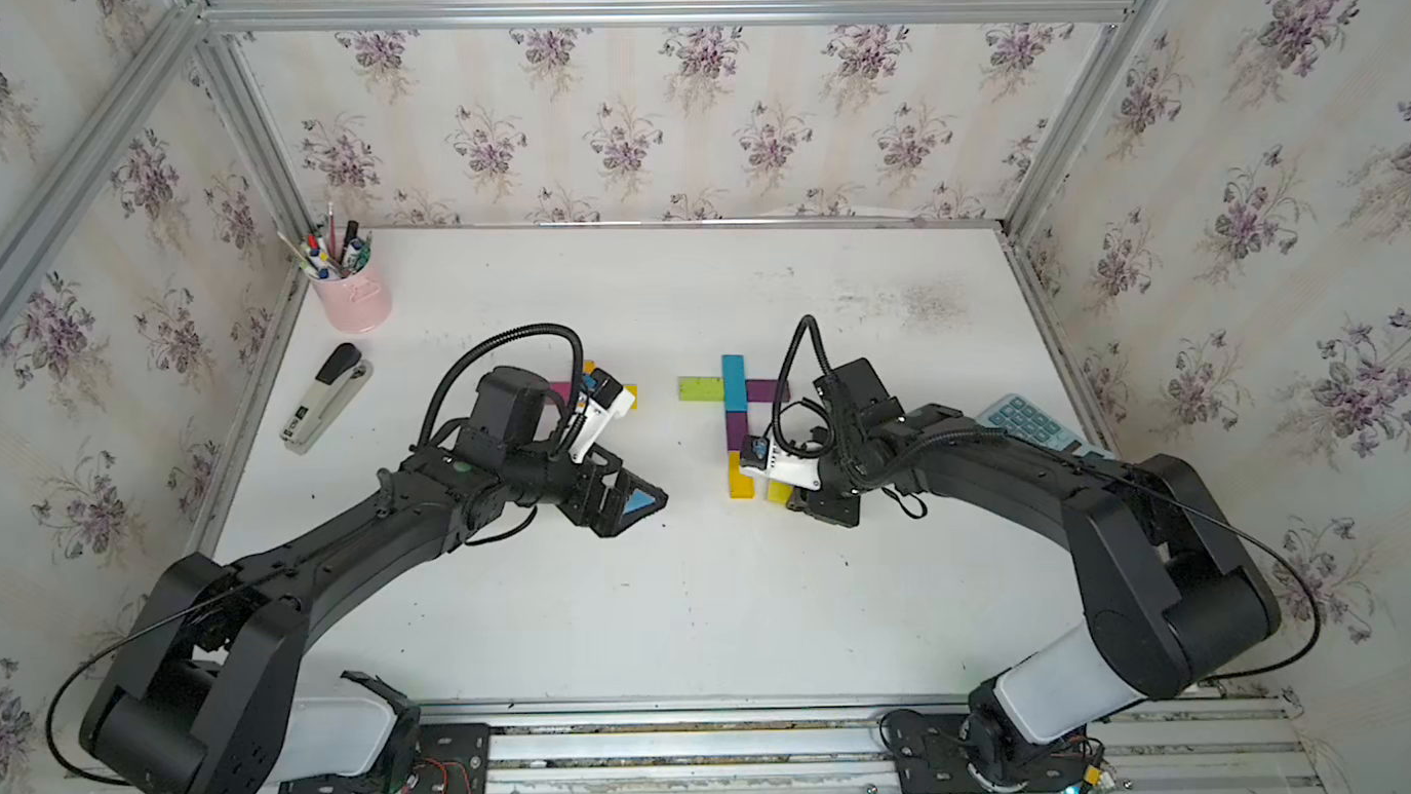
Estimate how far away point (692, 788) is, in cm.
73.9
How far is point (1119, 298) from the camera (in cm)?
105.7
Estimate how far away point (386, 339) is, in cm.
110.8
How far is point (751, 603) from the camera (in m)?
0.860
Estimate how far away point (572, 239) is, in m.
1.265
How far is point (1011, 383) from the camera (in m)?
1.052
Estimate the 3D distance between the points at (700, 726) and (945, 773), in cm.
24.4
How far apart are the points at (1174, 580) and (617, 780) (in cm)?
54.8
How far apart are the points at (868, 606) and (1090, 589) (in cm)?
40.7
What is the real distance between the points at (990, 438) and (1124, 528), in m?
0.152
